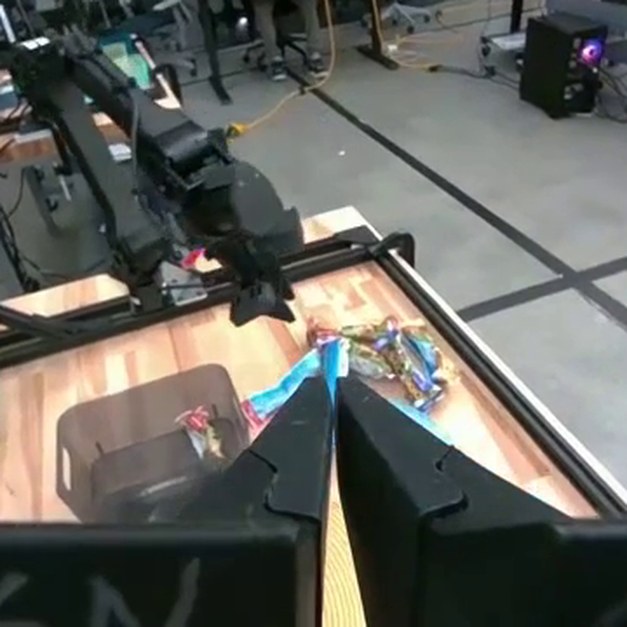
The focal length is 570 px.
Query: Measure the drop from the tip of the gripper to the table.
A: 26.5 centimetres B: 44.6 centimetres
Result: B
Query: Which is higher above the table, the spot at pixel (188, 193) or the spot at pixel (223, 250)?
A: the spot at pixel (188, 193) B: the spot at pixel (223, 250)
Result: A
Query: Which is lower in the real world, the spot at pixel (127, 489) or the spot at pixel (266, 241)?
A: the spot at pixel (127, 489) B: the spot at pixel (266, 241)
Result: A
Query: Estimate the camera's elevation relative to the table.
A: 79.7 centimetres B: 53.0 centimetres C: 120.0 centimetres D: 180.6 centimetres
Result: B
